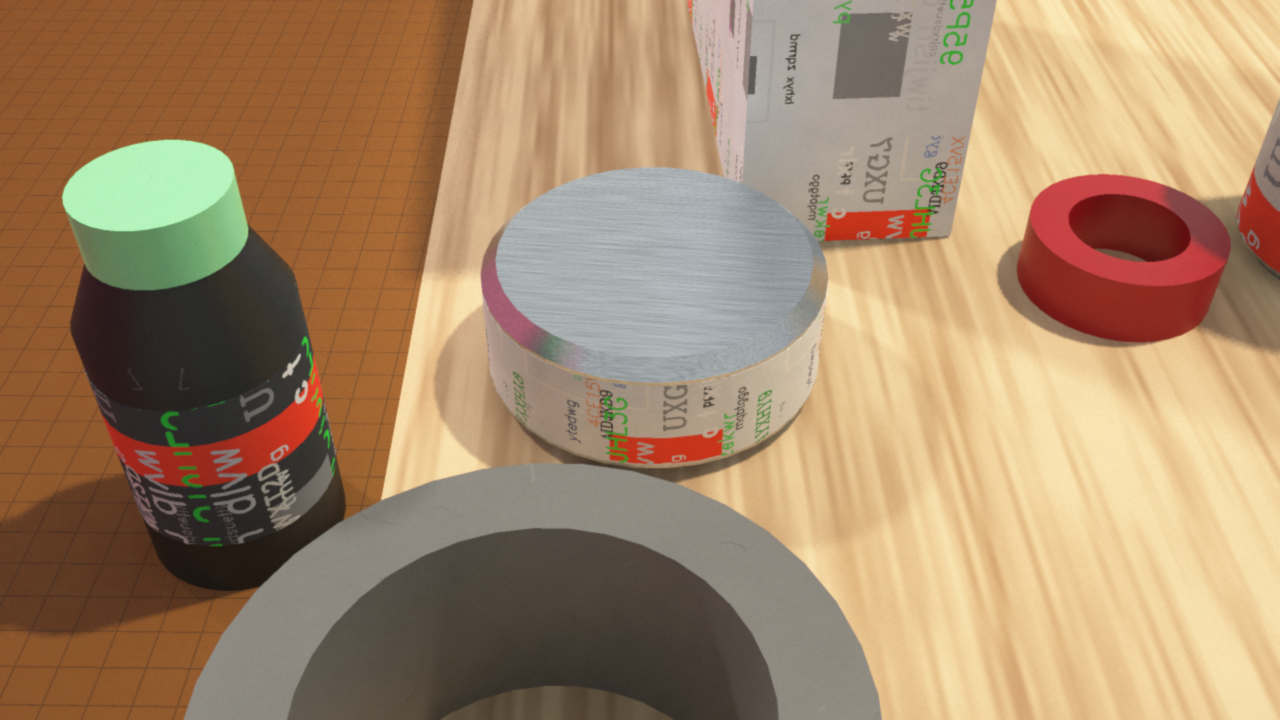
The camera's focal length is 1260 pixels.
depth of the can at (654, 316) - 11 in
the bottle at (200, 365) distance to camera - 9 in
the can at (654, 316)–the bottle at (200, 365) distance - 4 in
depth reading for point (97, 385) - 9 in
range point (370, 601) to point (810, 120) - 7 in
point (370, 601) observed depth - 8 in
